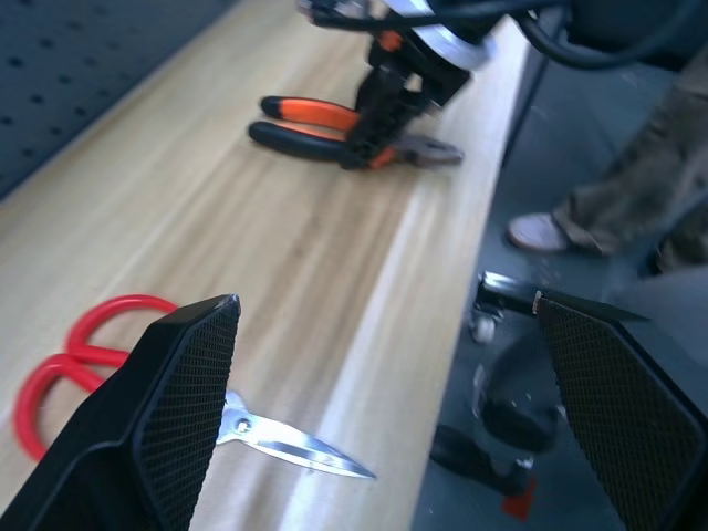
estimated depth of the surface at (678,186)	876 mm
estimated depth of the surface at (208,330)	84 mm
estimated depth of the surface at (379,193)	299 mm
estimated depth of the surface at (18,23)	237 mm
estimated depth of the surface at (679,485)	59 mm
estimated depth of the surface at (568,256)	1138 mm
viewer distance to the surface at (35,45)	250 mm
